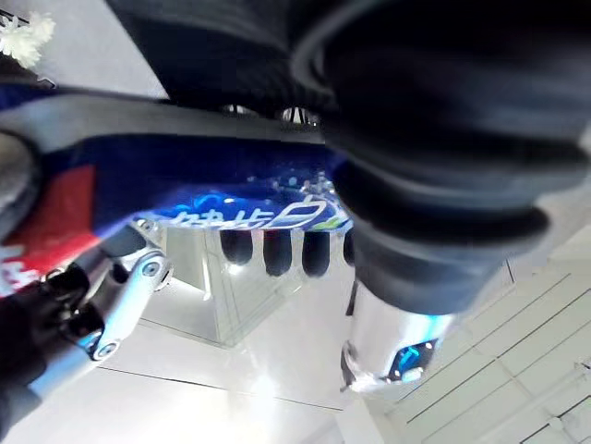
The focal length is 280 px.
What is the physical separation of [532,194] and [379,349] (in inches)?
4.95

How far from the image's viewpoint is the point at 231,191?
0.351ft

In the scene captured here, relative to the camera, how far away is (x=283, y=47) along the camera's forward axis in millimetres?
87

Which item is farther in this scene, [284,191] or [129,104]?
[284,191]

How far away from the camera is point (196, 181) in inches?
3.97

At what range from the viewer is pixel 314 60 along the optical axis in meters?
0.087

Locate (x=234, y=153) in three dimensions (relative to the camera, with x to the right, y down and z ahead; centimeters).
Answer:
(-2.6, -3.0, 10.4)

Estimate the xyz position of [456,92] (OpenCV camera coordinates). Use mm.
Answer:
(36, -33, 67)

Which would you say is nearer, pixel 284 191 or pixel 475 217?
pixel 475 217

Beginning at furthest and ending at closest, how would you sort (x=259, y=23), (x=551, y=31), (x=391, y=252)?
(x=391, y=252) → (x=259, y=23) → (x=551, y=31)

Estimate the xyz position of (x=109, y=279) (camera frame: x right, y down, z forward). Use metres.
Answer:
(-0.086, 0.021, 0.126)

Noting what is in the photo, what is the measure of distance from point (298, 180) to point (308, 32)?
5.1cm

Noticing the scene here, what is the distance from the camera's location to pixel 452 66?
6.6 centimetres

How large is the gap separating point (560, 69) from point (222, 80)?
0.102 m

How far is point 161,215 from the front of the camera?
101mm

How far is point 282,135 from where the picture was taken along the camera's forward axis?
4.35 inches

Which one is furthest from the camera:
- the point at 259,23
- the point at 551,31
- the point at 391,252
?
the point at 391,252

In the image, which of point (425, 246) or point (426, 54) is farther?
point (425, 246)

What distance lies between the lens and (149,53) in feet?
0.304

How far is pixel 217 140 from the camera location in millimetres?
102

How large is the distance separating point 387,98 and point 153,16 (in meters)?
0.072

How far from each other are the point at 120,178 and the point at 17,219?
0.098 ft

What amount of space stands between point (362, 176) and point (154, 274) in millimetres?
105
